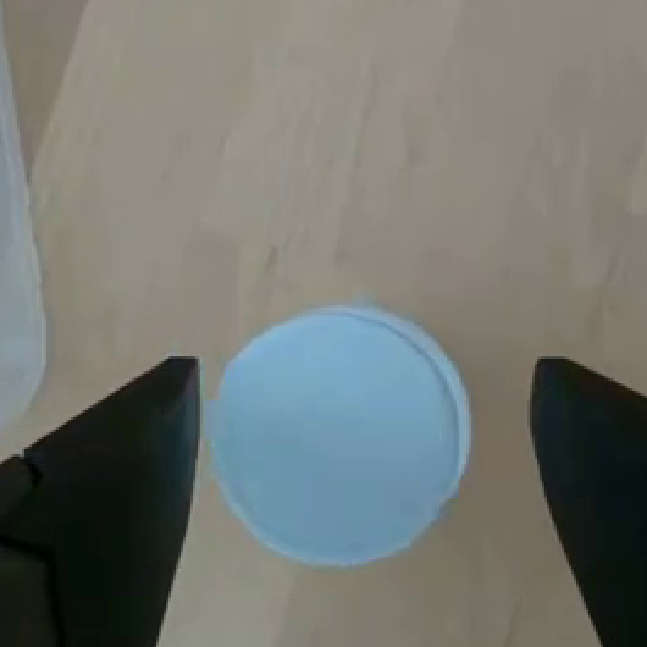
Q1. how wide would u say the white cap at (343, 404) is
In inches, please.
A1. ~1.5 in

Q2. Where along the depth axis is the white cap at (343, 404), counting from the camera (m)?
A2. ~0.118 m

